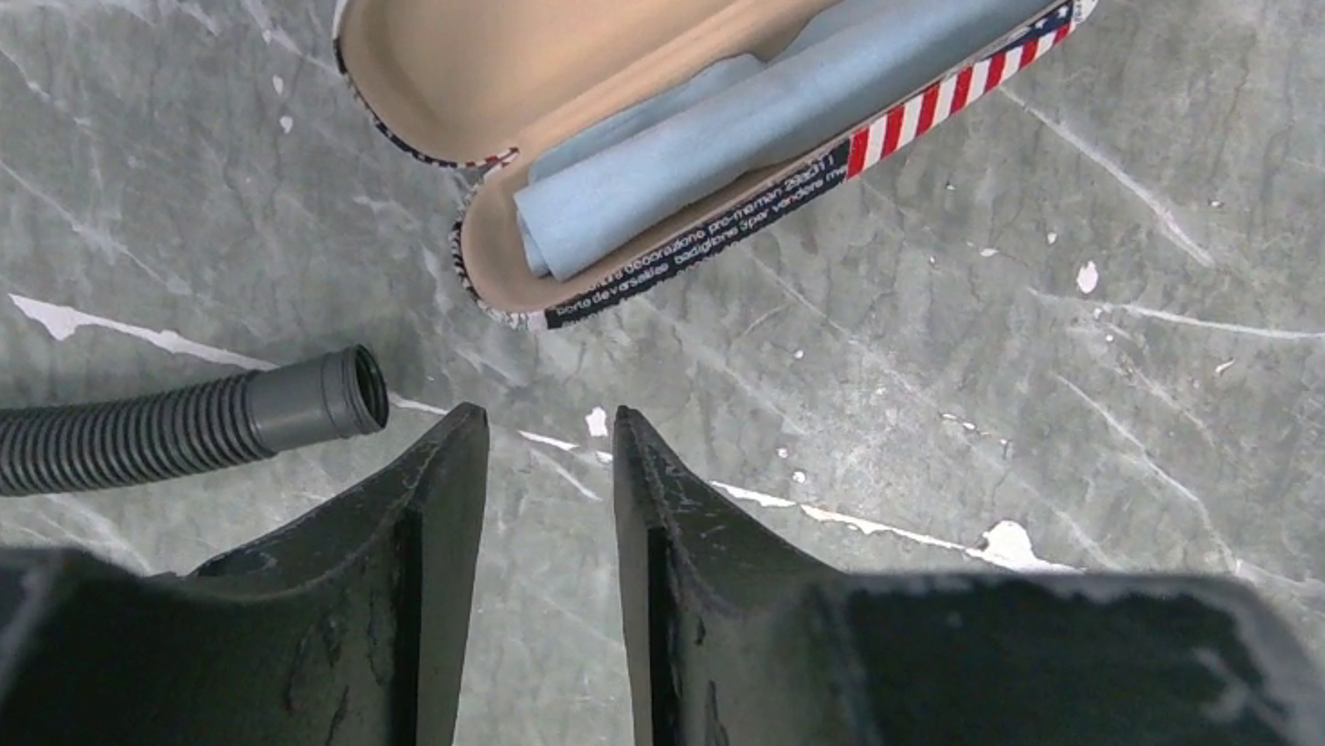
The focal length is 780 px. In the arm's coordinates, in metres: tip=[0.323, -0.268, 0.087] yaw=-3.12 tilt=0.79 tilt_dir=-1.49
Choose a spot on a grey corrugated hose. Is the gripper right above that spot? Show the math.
Grey corrugated hose: pixel (89, 433)
Where the gripper would land: (574, 366)
Error right in the picture ≈ -0.130 m
Error up in the picture ≈ -0.018 m
Picture right, in the arm's axes = (cos(yaw), sin(yaw)) = (cos(-3.12), sin(-3.12)) = (-1.000, -0.022)
Picture up, in the arm's axes = (-sin(yaw), cos(yaw)) = (0.022, -1.000)
Move = error right × picture right + error up × picture up = -0.130 × (-1.000, -0.022) + (-0.018) × (0.022, -1.000) = (0.130, 0.021) m
Target = tip + move = (0.323, -0.268) + (0.130, 0.021) = (0.453, -0.247) m
Length of the move = √(0.130² + 0.021²) = 0.132 m
Lined up (within 0.02 m)? 0.132 ≥ 0.02, so no
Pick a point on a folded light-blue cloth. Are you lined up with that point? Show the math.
Folded light-blue cloth: pixel (791, 92)
Where the gripper would land: (574, 366)
Error right in the picture ≈ 0.051 m
Error up in the picture ≈ 0.069 m
Picture right, in the arm's axes = (cos(yaw), sin(yaw)) = (cos(-3.12), sin(-3.12)) = (-1.000, -0.022)
Picture up, in the arm's axes = (-sin(yaw), cos(yaw)) = (0.022, -1.000)
Move = error right × picture right + error up × picture up = 0.051 × (-1.000, -0.022) + 0.069 × (0.022, -1.000) = (-0.049, -0.070) m
Target = tip + move = (0.323, -0.268) + (-0.049, -0.070) = (0.274, -0.338) m
Length of the move = √((-0.049)² + (-0.070)²) = 0.085 m
Lined up (within 0.02 m)? 0.085 ≥ 0.02, so no
